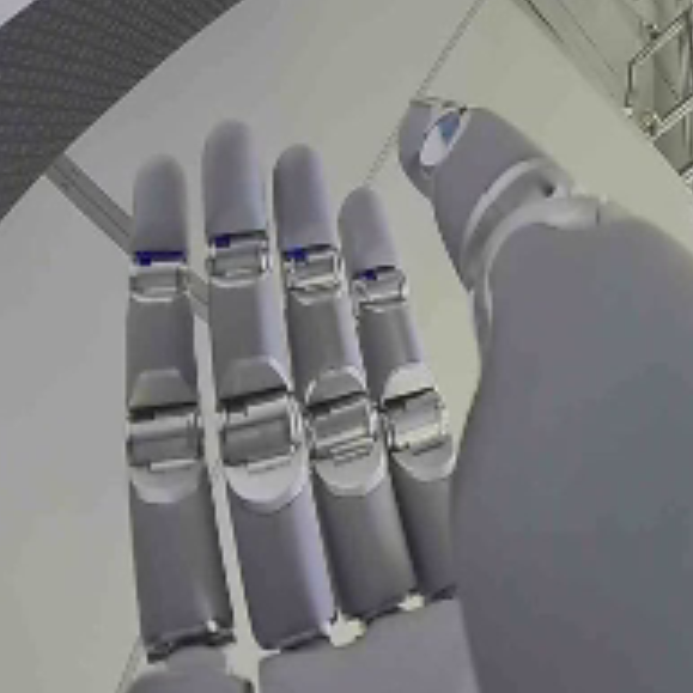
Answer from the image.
estimated 3D distance, point (500,80) to point (432,19): 20.3 cm
distance camera to point (174,19): 32.9 cm
depth to point (500,80): 104.2 cm
